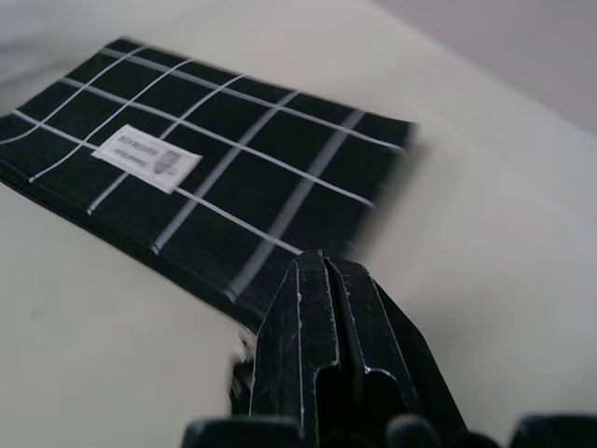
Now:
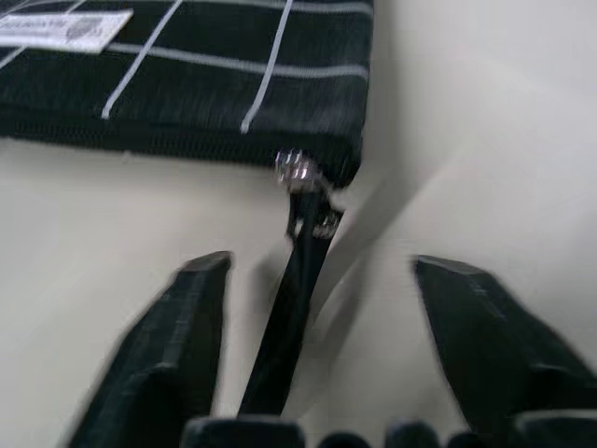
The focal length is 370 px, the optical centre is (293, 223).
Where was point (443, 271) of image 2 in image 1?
on the gripper
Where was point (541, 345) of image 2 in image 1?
on the gripper
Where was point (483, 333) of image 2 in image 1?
on the gripper
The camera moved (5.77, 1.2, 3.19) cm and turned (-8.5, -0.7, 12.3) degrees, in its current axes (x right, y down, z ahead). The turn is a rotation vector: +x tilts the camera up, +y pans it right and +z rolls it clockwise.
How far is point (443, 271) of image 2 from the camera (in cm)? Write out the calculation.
Match in image 1: it moves with the camera, so can't triangulate
Depth by eye ≈ 8.4 cm
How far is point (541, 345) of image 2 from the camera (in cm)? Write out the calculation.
Match in image 1: it moves with the camera, so can't triangulate
Depth by eye ≈ 6.3 cm
